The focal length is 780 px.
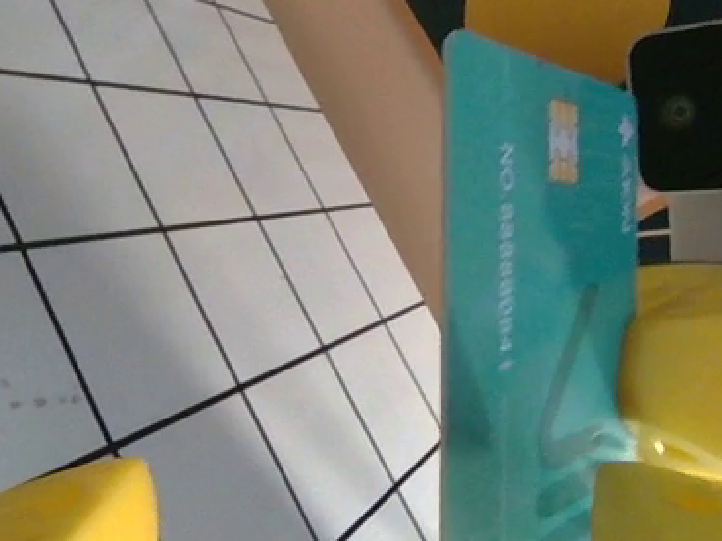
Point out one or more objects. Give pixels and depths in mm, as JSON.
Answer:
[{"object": "card", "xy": [530, 369], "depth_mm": 98}]

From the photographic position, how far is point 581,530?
11.1cm

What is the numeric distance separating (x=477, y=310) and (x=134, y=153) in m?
0.400

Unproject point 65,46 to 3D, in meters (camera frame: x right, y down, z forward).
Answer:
(-0.175, -0.133, 0.449)

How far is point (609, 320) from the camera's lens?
0.380 feet

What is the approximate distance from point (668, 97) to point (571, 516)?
0.124 meters

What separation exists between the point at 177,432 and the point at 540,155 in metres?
0.315

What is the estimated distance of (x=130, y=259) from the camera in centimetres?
40.8

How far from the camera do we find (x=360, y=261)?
0.631 metres

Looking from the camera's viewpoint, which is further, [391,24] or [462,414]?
[391,24]

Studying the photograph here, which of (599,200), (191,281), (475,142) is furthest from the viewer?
(191,281)

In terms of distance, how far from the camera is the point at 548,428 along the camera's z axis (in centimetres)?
10.2

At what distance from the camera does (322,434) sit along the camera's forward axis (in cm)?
47.5

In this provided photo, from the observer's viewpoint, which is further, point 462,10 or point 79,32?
point 462,10

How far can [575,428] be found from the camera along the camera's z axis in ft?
0.357

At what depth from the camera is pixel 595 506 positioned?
95mm

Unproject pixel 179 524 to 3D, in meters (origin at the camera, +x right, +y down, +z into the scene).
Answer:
(-0.081, 0.113, 0.353)

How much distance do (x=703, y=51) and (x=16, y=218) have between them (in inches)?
11.78
